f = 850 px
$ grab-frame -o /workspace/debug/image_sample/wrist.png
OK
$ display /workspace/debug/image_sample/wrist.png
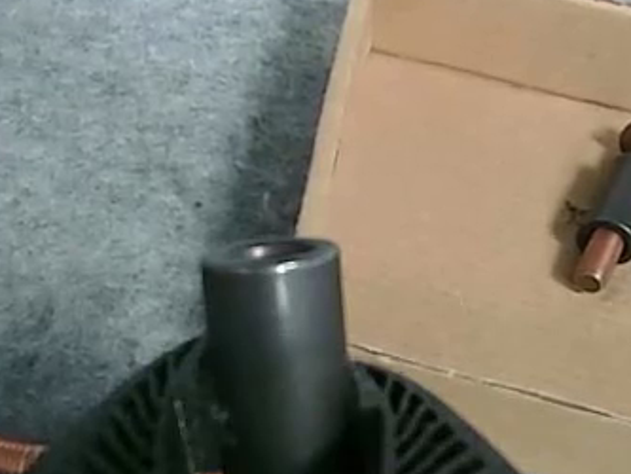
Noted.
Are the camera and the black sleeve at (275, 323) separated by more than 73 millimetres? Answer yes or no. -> Yes.
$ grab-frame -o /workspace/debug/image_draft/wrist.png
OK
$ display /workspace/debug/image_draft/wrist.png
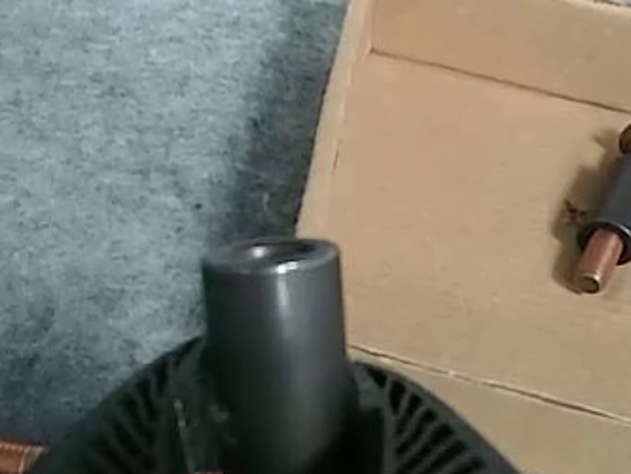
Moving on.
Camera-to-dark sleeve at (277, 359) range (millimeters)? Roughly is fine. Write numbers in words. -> One hundred nine millimetres.
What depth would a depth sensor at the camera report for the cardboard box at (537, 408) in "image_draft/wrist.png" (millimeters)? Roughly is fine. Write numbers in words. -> One hundred eighty-one millimetres.
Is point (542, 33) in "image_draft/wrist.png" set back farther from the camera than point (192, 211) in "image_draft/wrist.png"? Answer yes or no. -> Yes.
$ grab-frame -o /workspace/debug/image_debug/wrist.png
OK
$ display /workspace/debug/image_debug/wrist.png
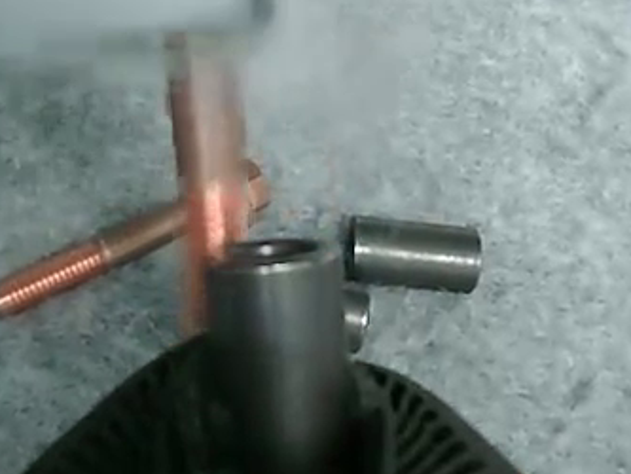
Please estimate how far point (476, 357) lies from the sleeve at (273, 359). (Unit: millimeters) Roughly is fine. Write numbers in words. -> One hundred nineteen millimetres.
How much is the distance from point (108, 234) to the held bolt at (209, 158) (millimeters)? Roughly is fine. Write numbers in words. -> One hundred seven millimetres.
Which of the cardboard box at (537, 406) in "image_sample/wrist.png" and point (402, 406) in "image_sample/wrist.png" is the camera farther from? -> The cardboard box at (537, 406) in "image_sample/wrist.png".
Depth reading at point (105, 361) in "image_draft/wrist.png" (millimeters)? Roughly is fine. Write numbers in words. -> Two hundred nine millimetres.
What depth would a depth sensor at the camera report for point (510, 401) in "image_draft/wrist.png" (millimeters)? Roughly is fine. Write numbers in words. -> One hundred eighty-one millimetres.
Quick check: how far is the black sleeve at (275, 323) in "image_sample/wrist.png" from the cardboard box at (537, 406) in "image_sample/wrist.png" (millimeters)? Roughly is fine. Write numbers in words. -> Ninety-three millimetres.
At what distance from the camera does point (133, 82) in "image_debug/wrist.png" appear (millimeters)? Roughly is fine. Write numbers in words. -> Two hundred fifty-three millimetres.
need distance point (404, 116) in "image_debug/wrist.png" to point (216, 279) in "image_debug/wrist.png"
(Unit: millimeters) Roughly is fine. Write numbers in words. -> One hundred sixty-seven millimetres.
